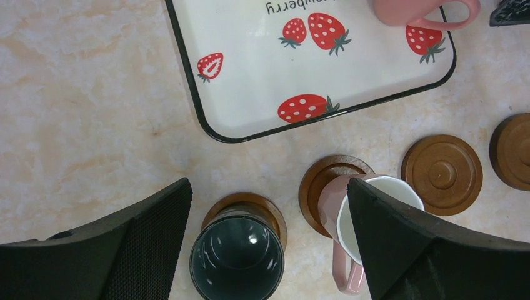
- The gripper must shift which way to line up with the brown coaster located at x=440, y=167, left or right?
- Right
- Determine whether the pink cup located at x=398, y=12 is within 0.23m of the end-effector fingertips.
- No
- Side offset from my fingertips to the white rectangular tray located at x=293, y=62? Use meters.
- Right 0.032m
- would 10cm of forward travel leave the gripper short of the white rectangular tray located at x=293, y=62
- Yes
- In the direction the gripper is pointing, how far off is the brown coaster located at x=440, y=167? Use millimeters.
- 137mm
